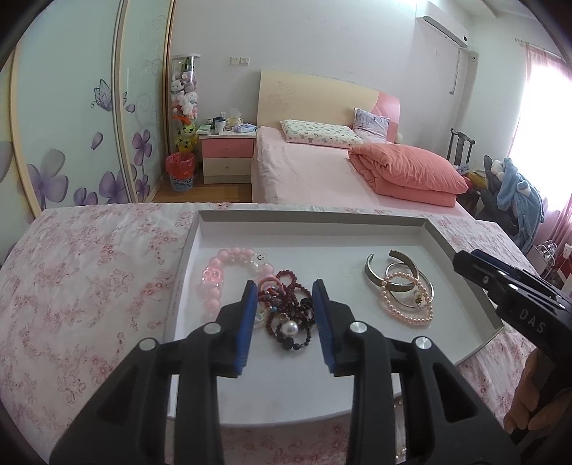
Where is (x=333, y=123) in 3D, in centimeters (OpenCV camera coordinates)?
(47.5, -106.9, 192.0)

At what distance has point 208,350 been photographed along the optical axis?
6.5 centimetres

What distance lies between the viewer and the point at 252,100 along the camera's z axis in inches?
68.81

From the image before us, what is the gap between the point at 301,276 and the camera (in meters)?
0.220

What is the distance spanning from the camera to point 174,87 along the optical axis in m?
1.351

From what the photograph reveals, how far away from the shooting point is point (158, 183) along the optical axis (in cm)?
169.8

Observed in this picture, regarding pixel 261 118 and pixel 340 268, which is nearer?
pixel 340 268

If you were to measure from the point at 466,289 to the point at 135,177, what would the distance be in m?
1.738

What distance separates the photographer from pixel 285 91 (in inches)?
66.05

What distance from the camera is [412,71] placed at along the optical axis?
1.632m

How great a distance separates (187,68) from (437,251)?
201.6 cm

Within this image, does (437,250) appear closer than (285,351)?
No

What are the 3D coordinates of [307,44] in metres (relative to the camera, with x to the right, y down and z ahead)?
(0.210, -1.726, 1.450)

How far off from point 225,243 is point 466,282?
1.009 feet

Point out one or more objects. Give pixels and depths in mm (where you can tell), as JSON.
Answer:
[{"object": "red bin", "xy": [181, 170], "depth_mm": 1593}, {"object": "bed", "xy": [322, 172], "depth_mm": 1220}, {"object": "white shallow tray", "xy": [311, 218], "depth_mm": 261}, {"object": "pink bead bracelet", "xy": [215, 279]}, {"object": "pink pearl bracelet", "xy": [404, 290]}, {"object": "nightstand", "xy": [227, 154], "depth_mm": 1708}]

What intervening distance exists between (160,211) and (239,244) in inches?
5.62

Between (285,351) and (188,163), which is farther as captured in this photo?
(188,163)

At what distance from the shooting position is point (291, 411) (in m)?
0.117
